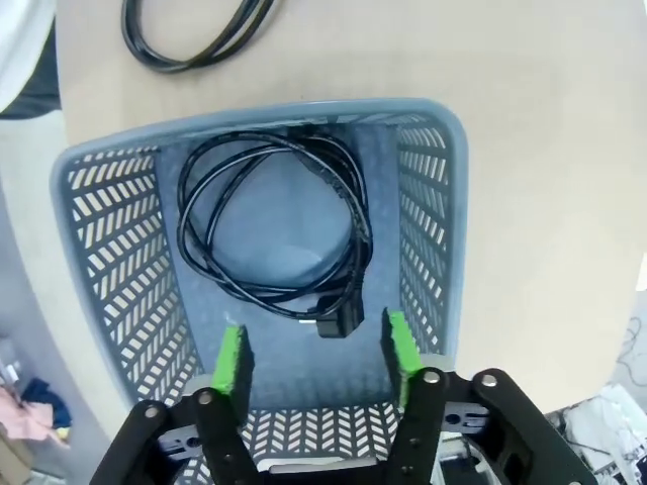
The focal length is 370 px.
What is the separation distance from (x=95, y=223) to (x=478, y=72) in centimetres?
30.5

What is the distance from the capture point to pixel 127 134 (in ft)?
0.52

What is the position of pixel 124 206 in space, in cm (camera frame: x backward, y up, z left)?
(-23.8, 3.0, 14.6)

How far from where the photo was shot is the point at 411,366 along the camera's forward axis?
111mm

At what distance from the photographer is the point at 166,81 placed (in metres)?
0.26

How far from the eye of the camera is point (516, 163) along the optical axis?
0.28 m

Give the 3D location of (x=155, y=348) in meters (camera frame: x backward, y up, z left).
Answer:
(-0.264, -0.080, 0.136)

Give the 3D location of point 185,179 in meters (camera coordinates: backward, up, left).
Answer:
(-0.282, 0.056, 0.114)

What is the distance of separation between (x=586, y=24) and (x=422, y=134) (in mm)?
237

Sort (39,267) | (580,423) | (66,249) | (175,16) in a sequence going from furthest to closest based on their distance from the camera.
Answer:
(580,423) → (39,267) → (175,16) → (66,249)

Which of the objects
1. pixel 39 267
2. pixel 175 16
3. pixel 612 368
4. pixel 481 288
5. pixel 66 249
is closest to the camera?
pixel 66 249

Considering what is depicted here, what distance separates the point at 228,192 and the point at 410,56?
0.596 feet

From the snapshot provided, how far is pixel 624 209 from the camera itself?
295mm

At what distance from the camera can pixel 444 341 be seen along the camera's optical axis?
0.662ft

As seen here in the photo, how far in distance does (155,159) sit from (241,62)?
10.7cm

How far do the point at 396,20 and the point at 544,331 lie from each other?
1.123 feet

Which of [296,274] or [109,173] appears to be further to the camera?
[296,274]

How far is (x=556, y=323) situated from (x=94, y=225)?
0.44 meters

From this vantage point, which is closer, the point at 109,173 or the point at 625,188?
the point at 109,173

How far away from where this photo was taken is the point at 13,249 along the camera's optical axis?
125.6cm

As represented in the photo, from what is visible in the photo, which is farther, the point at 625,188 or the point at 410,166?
the point at 625,188

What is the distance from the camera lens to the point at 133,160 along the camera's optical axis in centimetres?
24.6

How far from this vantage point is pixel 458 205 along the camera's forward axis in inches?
6.72
